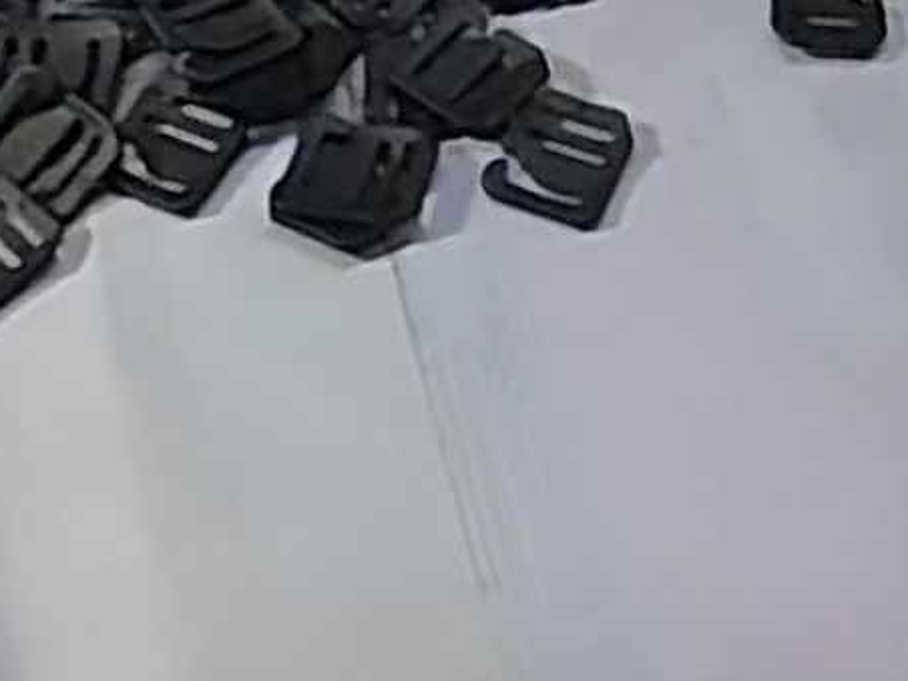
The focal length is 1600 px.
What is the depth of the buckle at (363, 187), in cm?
38.5
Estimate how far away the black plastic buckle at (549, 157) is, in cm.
39.4
